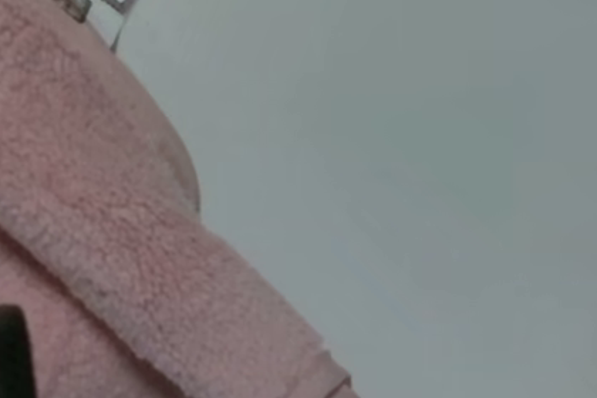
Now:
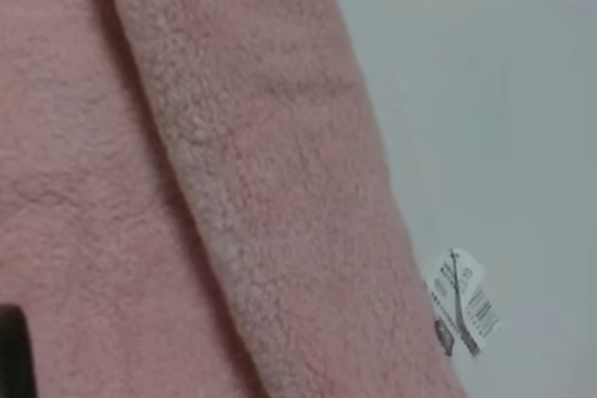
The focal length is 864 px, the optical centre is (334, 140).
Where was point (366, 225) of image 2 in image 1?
out of view
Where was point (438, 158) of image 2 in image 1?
out of view
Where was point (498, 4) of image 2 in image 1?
out of view
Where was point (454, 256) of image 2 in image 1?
out of view
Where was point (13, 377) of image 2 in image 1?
on the gripper
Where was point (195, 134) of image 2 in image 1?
out of view
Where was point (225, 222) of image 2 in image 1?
out of view
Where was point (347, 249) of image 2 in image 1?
out of view
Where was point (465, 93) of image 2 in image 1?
out of view
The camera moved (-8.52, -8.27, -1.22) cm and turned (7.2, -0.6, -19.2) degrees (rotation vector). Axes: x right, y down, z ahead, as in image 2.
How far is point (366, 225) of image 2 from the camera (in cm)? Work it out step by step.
In image 1: out of view, so can't triangulate
Depth ≈ 20.1 cm
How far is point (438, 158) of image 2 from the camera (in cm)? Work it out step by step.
In image 1: out of view, so can't triangulate
Depth ≈ 25.3 cm
